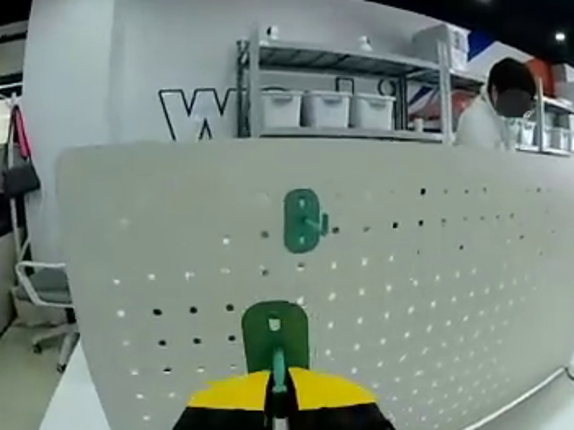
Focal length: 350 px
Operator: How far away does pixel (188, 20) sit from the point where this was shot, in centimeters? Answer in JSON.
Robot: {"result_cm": 234.4}
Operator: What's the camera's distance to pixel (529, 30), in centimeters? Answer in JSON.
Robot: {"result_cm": 315.7}
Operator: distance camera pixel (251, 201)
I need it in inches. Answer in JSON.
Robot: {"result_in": 9.0}
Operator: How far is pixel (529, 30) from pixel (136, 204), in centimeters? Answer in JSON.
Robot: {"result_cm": 499.2}
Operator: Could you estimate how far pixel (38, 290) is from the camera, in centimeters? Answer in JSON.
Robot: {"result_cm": 143.6}
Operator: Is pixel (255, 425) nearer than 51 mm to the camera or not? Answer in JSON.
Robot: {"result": false}
